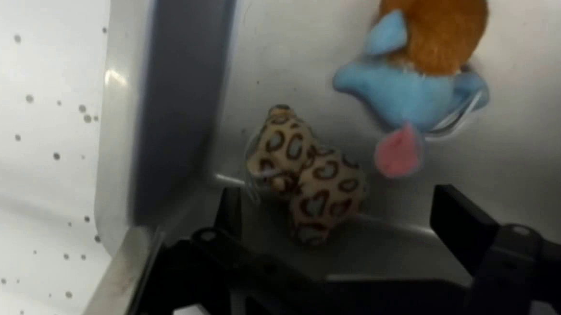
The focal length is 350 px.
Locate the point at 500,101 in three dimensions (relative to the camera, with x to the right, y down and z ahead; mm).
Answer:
(106, -27, 171)

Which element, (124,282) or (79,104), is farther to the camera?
(79,104)

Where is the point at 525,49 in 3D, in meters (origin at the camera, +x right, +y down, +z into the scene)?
(0.113, -0.050, 0.164)

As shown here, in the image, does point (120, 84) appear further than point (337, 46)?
No

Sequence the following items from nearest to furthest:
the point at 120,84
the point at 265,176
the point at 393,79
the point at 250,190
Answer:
the point at 120,84 < the point at 393,79 < the point at 265,176 < the point at 250,190

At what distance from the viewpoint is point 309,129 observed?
17.3 cm

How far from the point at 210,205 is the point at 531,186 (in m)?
0.16

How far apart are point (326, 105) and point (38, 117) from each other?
0.13 metres

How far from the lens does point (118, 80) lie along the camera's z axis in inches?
4.86

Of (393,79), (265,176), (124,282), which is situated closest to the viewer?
(124,282)

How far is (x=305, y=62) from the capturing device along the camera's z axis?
180mm

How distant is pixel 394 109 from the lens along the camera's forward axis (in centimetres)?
14.9

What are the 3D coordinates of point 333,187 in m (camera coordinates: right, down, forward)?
(0.024, 0.014, 0.159)

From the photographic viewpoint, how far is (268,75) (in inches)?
7.26

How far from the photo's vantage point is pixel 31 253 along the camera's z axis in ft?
0.49

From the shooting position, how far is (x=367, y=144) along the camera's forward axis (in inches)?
7.33

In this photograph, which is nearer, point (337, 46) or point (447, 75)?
point (447, 75)

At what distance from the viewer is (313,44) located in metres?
0.18

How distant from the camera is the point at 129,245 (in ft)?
0.34

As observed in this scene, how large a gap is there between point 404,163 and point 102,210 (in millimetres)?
124

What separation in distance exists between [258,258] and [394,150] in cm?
8.3

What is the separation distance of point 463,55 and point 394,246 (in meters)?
0.10
